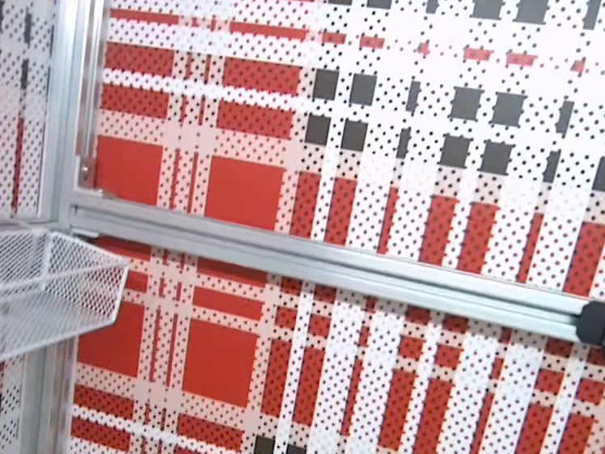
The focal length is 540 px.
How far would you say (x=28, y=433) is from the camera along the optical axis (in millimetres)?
496

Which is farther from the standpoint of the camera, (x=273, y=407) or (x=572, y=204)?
(x=273, y=407)

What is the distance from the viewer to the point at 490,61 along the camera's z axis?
443 mm

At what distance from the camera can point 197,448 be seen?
1.681ft

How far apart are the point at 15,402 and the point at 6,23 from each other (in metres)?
0.32

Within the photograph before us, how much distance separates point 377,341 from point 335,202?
117 millimetres

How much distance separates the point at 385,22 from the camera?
45.5cm

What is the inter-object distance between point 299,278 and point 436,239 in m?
0.11

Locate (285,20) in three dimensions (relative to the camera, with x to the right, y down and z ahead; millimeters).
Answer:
(-17, -154, 469)

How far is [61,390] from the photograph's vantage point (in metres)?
0.51

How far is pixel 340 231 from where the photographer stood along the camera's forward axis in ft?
1.54

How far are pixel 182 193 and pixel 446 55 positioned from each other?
24.0cm

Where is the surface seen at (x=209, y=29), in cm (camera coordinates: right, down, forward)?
(-8.2, -15.4, 48.1)

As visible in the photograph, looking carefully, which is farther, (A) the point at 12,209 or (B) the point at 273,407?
(B) the point at 273,407

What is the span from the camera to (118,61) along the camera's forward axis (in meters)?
0.50

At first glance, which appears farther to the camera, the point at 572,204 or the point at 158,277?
the point at 158,277

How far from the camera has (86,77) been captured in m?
0.49

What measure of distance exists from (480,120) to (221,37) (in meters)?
0.22

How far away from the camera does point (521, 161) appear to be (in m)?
0.44

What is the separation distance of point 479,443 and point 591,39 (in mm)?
305

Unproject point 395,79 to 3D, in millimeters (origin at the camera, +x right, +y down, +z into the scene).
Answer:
(70, -105, 456)
